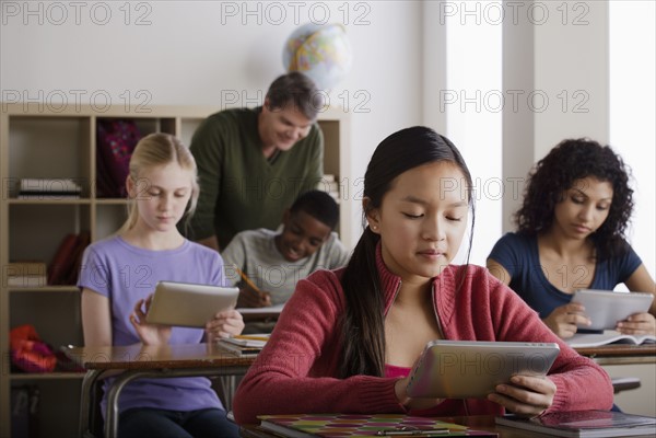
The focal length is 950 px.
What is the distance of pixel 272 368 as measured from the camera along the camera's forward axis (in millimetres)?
1402

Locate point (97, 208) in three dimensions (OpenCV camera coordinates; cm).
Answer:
(-118, -5, 487)

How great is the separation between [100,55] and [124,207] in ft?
2.63

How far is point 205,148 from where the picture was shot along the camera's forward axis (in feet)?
13.5

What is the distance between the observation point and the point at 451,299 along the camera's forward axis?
157 cm

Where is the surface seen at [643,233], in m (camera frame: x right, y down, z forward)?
(1.33, 0.06, 4.02)

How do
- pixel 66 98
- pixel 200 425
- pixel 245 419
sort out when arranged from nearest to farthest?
1. pixel 245 419
2. pixel 200 425
3. pixel 66 98

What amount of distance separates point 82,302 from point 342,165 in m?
2.44

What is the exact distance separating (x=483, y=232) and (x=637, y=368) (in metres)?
1.05

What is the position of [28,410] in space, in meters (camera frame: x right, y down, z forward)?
(-1.46, 0.93, 4.66)

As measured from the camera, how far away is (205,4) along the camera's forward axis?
5.04 meters

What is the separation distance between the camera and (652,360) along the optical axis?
2533 mm

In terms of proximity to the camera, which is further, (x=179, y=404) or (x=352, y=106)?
(x=352, y=106)

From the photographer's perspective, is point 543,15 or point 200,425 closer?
point 200,425

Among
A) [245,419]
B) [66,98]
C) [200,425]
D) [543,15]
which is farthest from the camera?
[66,98]

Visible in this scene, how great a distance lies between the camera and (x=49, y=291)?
15.9ft

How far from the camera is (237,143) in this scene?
4172 mm

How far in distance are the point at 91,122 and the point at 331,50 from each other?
48.8 inches

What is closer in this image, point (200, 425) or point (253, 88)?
point (200, 425)

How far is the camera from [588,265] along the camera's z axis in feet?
9.64

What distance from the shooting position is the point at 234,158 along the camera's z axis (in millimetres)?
4148

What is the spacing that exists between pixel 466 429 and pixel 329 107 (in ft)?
12.6

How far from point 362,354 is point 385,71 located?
159 inches
